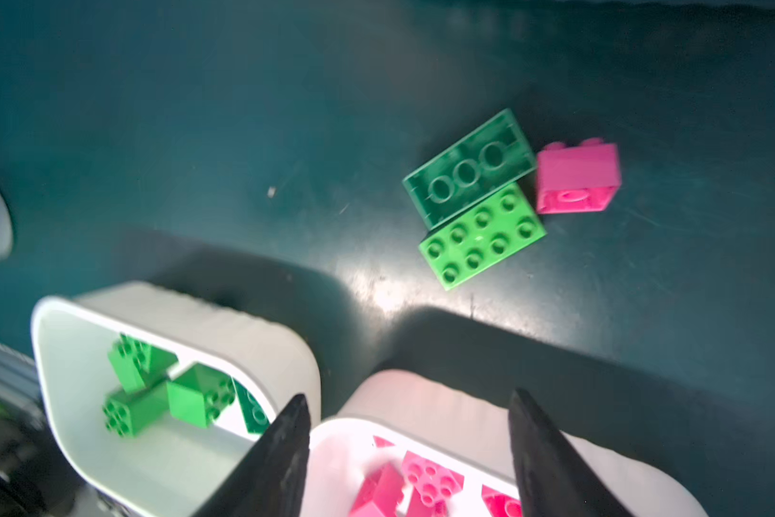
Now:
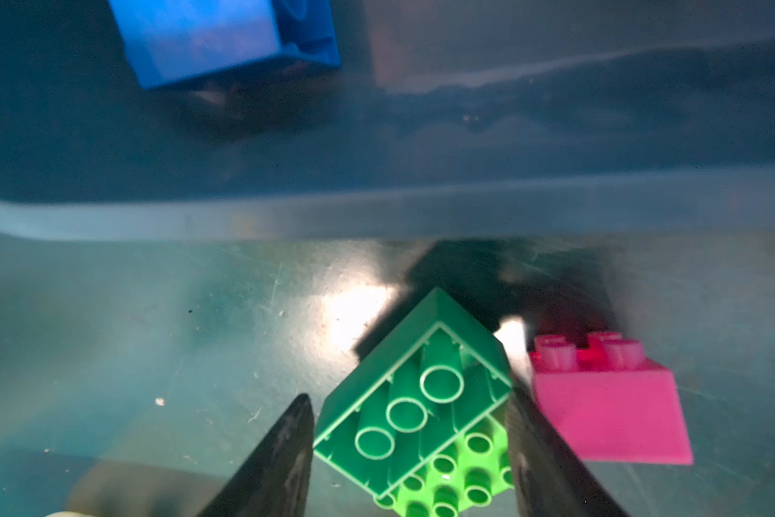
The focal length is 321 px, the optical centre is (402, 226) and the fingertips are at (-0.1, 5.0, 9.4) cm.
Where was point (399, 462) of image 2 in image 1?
[451, 206]
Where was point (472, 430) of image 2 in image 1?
[504, 193]
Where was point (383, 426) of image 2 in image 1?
[449, 178]
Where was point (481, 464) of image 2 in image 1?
[505, 226]
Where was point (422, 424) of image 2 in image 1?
[473, 182]
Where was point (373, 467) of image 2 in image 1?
[434, 206]
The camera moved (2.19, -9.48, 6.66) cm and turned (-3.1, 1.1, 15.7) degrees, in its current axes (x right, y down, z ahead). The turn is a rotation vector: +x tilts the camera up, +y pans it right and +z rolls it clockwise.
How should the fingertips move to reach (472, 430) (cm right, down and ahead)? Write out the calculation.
Match in image 1: (504, 193)
Lens distortion: small
With the camera's turn undone = (504, 193) rotated by (3.1, -1.1, -15.7) degrees = (483, 150)
Parallax in y = 150 - 430 = -280 px
Pixels from centre = 150 - 226 = -76 px
Depth = (focal length * move down - pixels from centre * move ahead) / parallax = (321 * (-9.48) - (-76) * 6.66) / (-280) = (-3043.08 - (-506.16)) / (-280) = -2536.92 / (-280) = 9.1 cm
Right of the camera ≈ 2.0 cm
Down from the camera ≈ 5.4 cm
Offset = (right, down, depth) - fingertips = (2.0, 5.4, 9.1) - (-0.1, 5.0, 9.4) = (2.1, 0.4, -0.3) cm
Between the fingers? maybe
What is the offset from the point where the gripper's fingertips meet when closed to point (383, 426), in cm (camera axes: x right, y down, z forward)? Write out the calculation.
Match in image 1: (449, 178)
Lens distortion: small
With the camera's turn undone = (449, 178) rotated by (3.1, -1.1, -15.7) degrees = (426, 150)
Parallax in y = 150 - 426 = -276 px
Pixels from centre = 150 - 226 = -76 px
Depth = (focal length * move down - pixels from centre * move ahead) / parallax = (321 * (-9.48) - (-76) * 6.66) / (-276) = (-3043.08 - (-506.16)) / (-276) = -2536.92 / (-276) = 9.2 cm
Right of the camera ≈ -0.6 cm
Down from the camera ≈ 5.4 cm
Offset = (right, down, depth) - fingertips = (-0.6, 5.4, 9.2) - (-0.1, 5.0, 9.4) = (-0.5, 0.4, -0.2) cm
Between the fingers? yes
